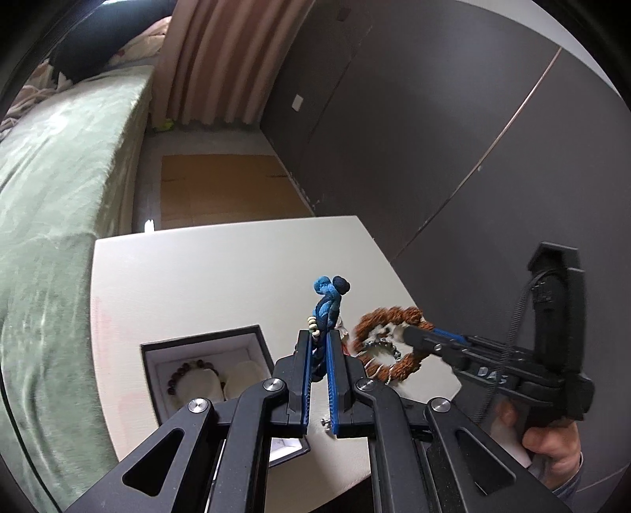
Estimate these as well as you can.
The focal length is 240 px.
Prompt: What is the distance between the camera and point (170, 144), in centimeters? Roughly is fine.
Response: 106

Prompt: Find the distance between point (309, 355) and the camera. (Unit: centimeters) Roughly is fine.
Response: 10

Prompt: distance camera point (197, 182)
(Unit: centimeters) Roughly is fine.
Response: 97

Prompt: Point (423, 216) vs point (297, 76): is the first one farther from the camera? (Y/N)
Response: N

